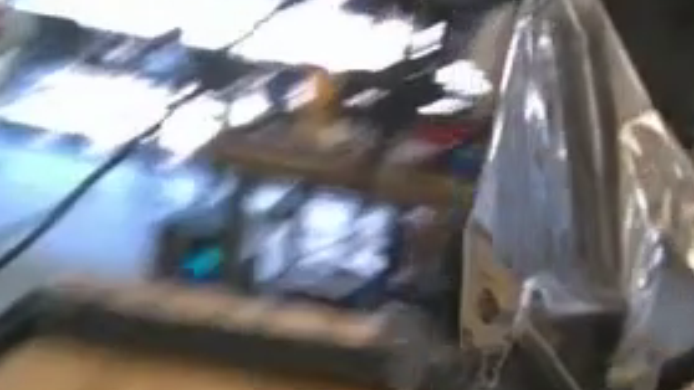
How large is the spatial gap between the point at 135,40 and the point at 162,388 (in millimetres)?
3775

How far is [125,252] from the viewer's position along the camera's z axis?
3.390 m

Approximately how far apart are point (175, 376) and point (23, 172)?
382.7cm

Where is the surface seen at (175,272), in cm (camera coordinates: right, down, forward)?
(-50.1, 23.4, 248.9)

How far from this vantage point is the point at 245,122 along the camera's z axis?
2.099 metres

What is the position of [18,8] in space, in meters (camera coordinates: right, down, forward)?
(-1.582, -0.906, 4.250)

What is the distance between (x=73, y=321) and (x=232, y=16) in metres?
3.589

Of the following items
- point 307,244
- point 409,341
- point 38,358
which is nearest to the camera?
point 38,358

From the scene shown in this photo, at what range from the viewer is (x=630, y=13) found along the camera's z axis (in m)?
0.227

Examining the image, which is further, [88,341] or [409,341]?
[409,341]

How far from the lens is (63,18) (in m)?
4.226

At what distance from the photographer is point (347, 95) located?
210.1cm

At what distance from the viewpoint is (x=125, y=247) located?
3.442 m

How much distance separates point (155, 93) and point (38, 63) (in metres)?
0.593

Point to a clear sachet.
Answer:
[615,239]

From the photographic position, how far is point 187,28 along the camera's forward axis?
4159 millimetres

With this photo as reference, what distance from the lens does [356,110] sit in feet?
6.815

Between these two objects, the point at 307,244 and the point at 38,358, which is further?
the point at 307,244
